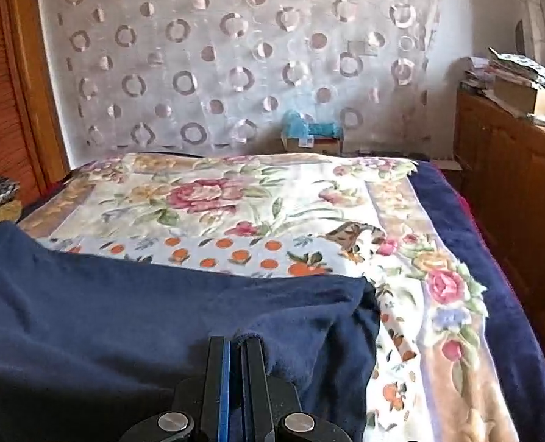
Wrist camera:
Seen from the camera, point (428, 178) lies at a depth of 1.4 metres.
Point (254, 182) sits 1.4 metres from the camera.
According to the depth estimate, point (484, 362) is 0.6 metres from the camera.
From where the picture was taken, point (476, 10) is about 1.8 metres away.
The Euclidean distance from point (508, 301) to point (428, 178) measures 0.7 metres.
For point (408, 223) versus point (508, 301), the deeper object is point (408, 223).
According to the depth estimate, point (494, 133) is 1.6 metres from the camera.
